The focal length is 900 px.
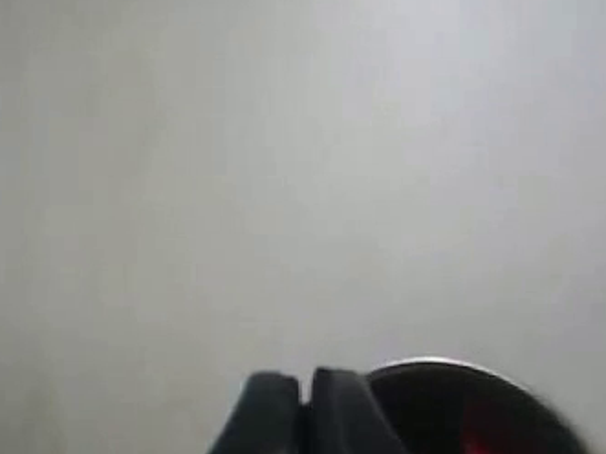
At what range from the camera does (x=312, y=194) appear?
289 millimetres

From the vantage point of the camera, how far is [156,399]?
0.283 meters

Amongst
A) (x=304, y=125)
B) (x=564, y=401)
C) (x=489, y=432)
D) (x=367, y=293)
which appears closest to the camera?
(x=489, y=432)

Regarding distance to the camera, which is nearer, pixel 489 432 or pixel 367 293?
pixel 489 432

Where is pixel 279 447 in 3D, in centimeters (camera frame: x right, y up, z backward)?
(-0.2, -2.3, -9.4)

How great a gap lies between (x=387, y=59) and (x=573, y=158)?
71mm

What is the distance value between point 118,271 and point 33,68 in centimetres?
10.0

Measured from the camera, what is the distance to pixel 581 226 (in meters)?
0.255

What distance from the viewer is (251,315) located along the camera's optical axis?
0.281 metres

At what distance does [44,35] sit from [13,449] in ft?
0.525

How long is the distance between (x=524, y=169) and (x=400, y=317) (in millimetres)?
58

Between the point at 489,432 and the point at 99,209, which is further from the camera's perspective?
the point at 99,209

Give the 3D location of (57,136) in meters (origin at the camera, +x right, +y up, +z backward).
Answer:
(-0.091, 0.034, -0.336)

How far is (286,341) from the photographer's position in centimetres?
27.4

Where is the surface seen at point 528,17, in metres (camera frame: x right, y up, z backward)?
(0.072, 0.067, -0.285)

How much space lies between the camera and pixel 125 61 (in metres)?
0.337

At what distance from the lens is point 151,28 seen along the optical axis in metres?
0.339

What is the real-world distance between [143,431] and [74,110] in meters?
0.126

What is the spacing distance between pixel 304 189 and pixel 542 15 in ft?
0.306

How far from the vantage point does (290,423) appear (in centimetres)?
10.0

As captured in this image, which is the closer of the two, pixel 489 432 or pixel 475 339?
pixel 489 432

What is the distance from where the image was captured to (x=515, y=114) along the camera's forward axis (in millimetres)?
274

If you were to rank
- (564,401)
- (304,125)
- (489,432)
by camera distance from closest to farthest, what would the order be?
(489,432) < (564,401) < (304,125)
